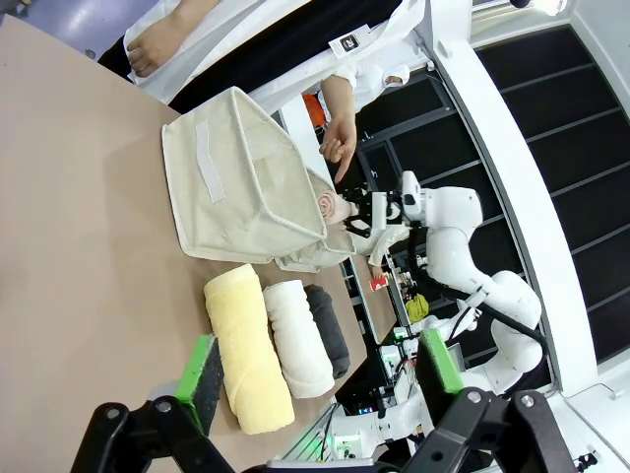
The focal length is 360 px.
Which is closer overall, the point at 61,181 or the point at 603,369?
the point at 61,181

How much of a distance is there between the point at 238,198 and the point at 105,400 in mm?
288

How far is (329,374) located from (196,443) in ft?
1.772

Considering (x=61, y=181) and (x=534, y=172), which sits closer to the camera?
(x=61, y=181)

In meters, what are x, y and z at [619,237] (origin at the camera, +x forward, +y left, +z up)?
(3.327, -3.884, 0.050)

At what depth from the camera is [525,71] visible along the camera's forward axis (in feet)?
12.915

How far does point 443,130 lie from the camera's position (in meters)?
4.494

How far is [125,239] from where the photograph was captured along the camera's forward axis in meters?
0.369

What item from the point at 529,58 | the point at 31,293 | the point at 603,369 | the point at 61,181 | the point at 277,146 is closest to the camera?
the point at 31,293

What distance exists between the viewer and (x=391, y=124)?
470.7 cm

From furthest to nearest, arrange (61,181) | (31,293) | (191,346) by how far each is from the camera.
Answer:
(191,346) > (61,181) > (31,293)

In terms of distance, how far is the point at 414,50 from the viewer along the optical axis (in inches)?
168.29

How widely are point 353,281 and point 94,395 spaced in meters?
2.167

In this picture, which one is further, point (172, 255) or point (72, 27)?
point (72, 27)

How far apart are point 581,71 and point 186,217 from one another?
556.6cm

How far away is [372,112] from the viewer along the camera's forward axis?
4811mm

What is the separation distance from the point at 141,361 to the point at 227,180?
24.9 centimetres

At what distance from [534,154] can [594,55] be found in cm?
203.7

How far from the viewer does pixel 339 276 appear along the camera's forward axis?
48.77 inches

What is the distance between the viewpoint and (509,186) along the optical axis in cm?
396.7

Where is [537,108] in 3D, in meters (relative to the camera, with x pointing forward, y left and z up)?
(3.851, -2.977, 1.765)

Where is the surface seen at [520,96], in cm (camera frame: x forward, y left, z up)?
(395.5, -277.4, 195.9)

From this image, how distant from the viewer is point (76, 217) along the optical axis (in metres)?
0.308
